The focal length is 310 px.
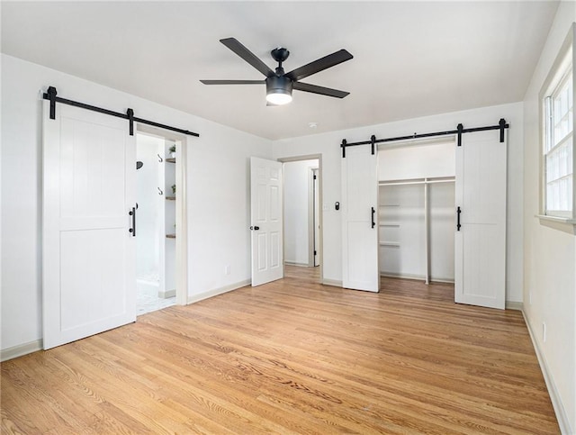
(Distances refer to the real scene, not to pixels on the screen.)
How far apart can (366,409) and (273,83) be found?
2.32 meters

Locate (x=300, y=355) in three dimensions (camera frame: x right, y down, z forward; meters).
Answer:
(0.10, 1.16, 2.63)

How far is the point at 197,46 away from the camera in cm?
240

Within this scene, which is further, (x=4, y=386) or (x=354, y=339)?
(x=354, y=339)

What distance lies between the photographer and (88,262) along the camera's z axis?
3049 mm

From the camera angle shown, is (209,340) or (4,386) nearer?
(4,386)

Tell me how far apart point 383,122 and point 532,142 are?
1932mm

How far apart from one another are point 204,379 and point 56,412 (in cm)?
89

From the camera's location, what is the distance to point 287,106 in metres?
3.84

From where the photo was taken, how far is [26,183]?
2666 millimetres

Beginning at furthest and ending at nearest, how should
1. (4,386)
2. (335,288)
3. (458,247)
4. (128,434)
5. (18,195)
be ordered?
(335,288) > (458,247) > (18,195) > (4,386) > (128,434)

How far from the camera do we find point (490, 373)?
2.29 metres

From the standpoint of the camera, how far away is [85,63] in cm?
270

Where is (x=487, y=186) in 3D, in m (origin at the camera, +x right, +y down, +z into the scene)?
(2.48, -0.38, 3.87)

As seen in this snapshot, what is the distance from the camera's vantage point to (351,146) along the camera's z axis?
4.80m

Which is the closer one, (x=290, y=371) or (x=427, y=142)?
(x=290, y=371)

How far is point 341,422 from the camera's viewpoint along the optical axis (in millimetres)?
1780

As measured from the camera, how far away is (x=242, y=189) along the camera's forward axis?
16.5 feet

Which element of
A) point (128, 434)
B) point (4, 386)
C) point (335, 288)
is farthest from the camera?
point (335, 288)

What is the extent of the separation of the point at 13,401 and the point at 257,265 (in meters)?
3.34

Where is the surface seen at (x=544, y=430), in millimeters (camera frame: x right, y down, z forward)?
(1399, 1160, 1697)

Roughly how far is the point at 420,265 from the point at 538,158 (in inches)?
119

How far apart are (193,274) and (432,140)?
12.3ft
